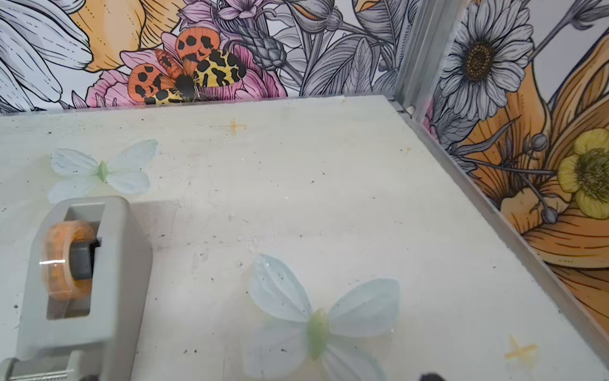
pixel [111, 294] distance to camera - 6.2 in
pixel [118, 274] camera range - 6.5 in
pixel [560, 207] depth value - 12.6 in
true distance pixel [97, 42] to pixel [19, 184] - 7.3 in
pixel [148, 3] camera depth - 13.8 in
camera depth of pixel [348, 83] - 18.9 in
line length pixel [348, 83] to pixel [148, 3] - 10.8 in
